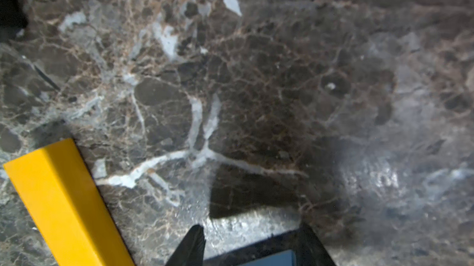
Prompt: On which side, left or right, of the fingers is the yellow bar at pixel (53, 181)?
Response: left

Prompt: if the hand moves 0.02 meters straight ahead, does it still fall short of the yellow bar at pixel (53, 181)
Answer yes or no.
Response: no

